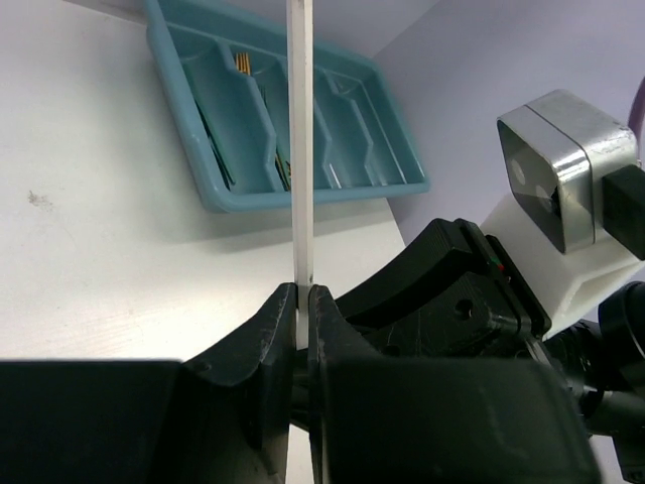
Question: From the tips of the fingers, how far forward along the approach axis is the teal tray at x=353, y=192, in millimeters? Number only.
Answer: 343

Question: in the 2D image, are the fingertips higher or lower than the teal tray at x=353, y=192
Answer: lower

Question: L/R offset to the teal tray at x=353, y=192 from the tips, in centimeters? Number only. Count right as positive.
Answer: 5

